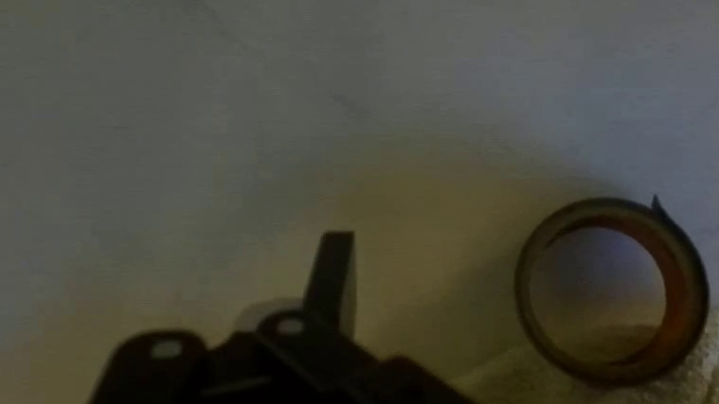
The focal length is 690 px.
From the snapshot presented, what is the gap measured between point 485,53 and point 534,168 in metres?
0.04

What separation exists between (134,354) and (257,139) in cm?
10.2

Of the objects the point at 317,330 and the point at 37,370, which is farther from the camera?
the point at 37,370

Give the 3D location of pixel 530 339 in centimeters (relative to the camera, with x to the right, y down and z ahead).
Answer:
(5.0, 4.0, 20.1)

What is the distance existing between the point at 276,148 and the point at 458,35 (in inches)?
2.42

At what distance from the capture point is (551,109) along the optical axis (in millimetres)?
193

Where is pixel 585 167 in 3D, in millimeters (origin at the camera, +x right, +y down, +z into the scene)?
(66, -10, 198)

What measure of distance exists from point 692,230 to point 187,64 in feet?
0.51

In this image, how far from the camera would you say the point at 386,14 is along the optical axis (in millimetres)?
189

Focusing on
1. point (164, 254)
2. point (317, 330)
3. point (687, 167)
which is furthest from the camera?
point (164, 254)

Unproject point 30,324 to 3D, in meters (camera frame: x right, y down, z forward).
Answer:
(-0.102, 0.038, 0.228)

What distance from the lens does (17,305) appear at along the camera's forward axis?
227 mm

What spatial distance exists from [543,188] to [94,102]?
0.13 metres

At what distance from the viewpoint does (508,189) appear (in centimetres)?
20.2

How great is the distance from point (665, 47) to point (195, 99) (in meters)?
0.13

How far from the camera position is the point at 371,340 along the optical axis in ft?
0.72

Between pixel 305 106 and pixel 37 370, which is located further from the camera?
pixel 37 370

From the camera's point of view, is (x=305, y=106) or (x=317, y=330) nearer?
(x=317, y=330)

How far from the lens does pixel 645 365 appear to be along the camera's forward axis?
0.20 meters

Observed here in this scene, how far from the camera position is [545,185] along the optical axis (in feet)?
0.66

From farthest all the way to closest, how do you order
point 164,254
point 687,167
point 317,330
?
point 164,254
point 687,167
point 317,330

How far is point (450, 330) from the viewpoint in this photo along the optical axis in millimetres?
218

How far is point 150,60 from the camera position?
0.652 ft
